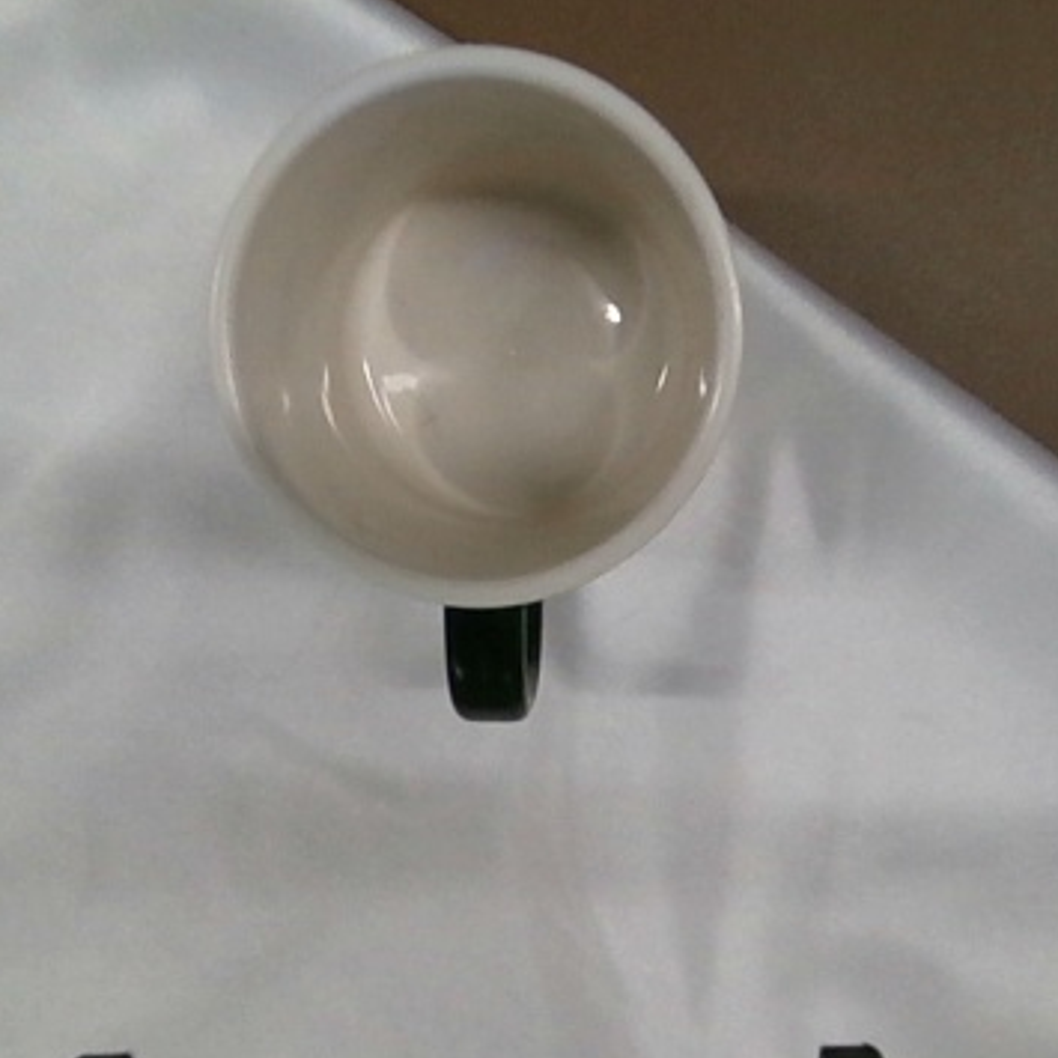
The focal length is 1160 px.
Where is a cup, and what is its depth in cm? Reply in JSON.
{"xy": [481, 314], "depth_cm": 28.2}
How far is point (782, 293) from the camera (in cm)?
27.8
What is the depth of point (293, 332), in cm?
26.2
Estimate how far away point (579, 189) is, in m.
0.260
